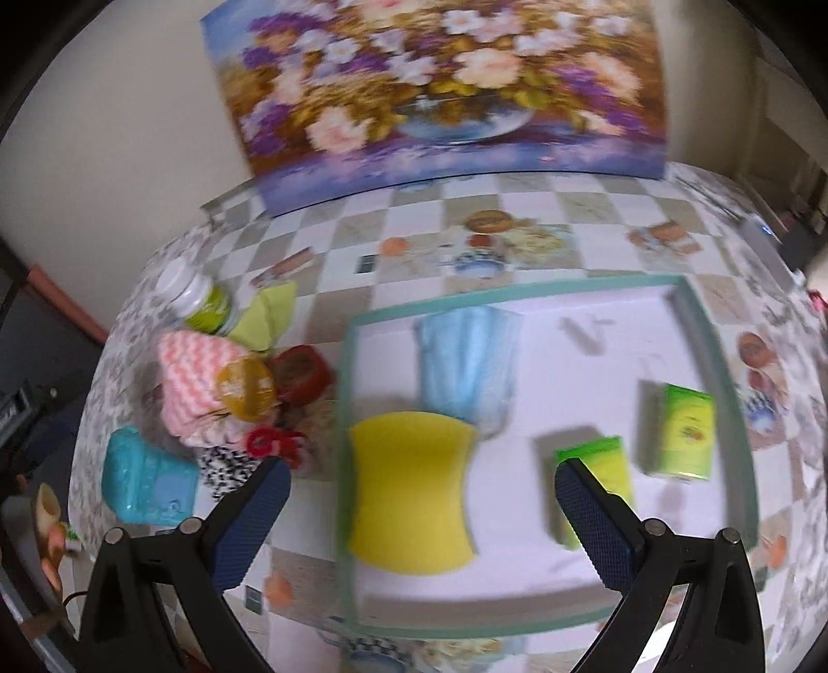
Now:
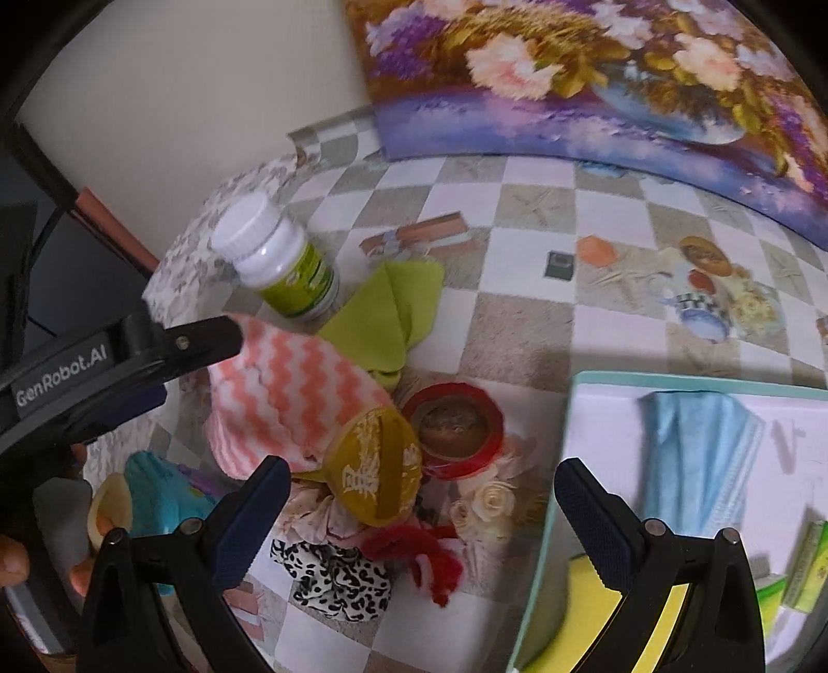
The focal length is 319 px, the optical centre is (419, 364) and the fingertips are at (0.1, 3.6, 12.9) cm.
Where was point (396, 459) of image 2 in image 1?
[254, 382]
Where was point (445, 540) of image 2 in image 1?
[296, 437]
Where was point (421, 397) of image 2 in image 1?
[278, 358]
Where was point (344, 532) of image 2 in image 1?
[234, 438]
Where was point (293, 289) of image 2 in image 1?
[207, 315]
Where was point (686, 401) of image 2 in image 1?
[439, 318]
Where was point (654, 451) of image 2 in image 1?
[424, 357]
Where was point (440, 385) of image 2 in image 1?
[289, 350]
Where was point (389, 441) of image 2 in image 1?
[250, 373]
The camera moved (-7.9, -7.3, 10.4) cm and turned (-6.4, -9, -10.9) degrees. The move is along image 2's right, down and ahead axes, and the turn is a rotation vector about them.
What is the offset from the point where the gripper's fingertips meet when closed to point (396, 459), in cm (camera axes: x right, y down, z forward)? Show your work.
In image 1: (254, 382)
Lens distortion: significant, but it mostly cancels in the depth
With the camera's turn undone = (254, 382) rotated by (6.4, 9, 10.9) degrees = (315, 321)
Shift in y = 321 - 459 = -138 px
Pixels from centre = 321 - 364 = -43 px
Depth = (focal length × move down - pixels from centre × move ahead) / shift = (319 × (-7.3) - (-43) × 10.4) / (-138) = (-2328.7 - (-447.2)) / (-138) = -1881.5 / (-138) = 13.6 cm
Right of the camera ≈ -1.0 cm
Down from the camera ≈ 4.2 cm
From the fingertips = (right, down, depth) - fingertips = (-1.0, 4.2, 13.6) - (0.1, 3.6, 12.9) = (-1.1, 0.6, 0.7) cm
Between the fingers? maybe
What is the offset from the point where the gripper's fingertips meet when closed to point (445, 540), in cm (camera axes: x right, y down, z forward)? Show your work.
In image 1: (296, 437)
Lens distortion: too large to triangulate
Depth by eye ≈ 14.1 cm
Right of the camera ≈ 1.3 cm
Down from the camera ≈ 8.7 cm
From the fingertips = (right, down, depth) - fingertips = (1.3, 8.7, 14.1) - (0.1, 3.6, 12.9) = (1.2, 5.1, 1.2) cm
Between the fingers? no
